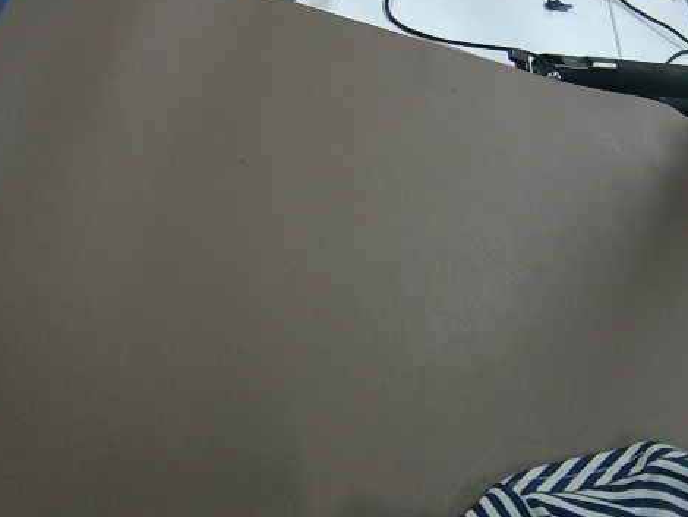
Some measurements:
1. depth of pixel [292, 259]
Around 27.1 cm.
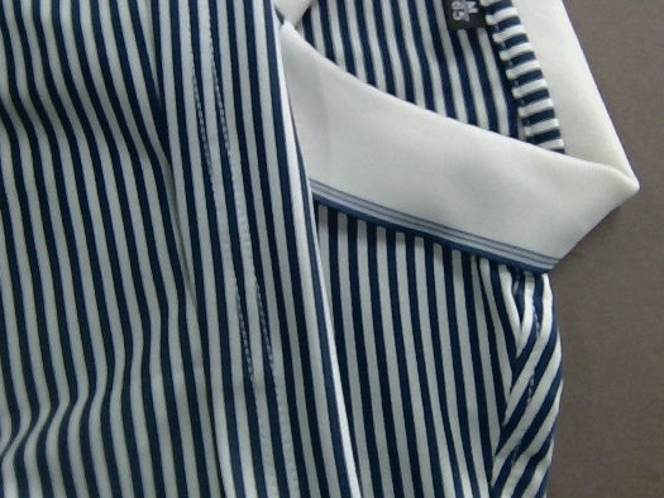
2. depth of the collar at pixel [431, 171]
Around 18.5 cm.
